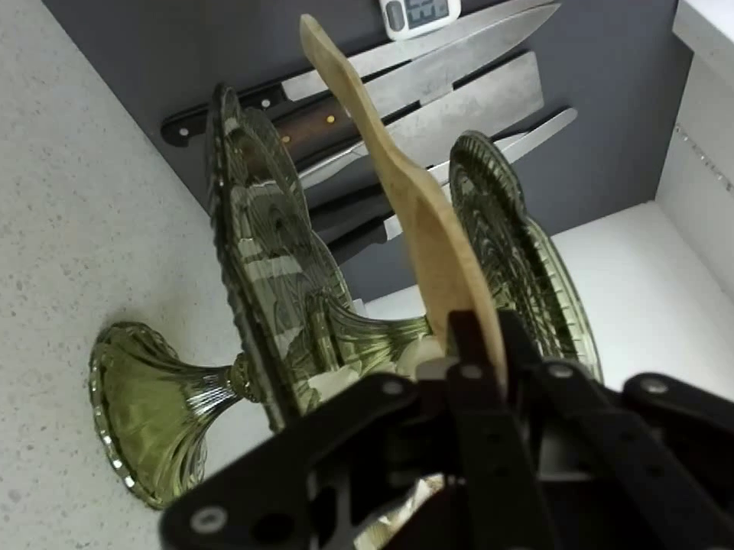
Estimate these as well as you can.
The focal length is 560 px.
the point at <340, 214> depth from viewpoint = 618 millimetres.
est. distance the point at <310, 367> to the point at <340, 214> = 382 millimetres.
depth order the point at <165, 401> vs the point at <265, 33> - farther = The point at <265, 33>.
the point at <427, 156> distance from lens = 584 millimetres.
which farther the point at <310, 367> vs the point at <264, 148> = The point at <264, 148>.
the point at <670, 63> camera range = 575 millimetres.
